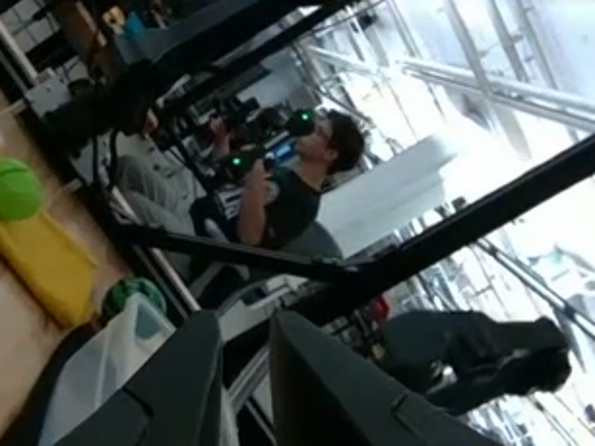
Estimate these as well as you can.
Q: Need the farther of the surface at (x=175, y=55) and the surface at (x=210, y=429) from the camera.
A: The surface at (x=175, y=55)
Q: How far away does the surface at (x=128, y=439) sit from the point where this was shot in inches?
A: About 2.4 inches
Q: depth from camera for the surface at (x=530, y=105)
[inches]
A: About 177.1 inches
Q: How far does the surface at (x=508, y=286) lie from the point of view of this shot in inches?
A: About 202.6 inches
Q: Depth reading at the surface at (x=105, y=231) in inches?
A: About 30.0 inches
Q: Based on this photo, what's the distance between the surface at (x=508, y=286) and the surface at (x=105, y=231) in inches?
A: About 188.0 inches
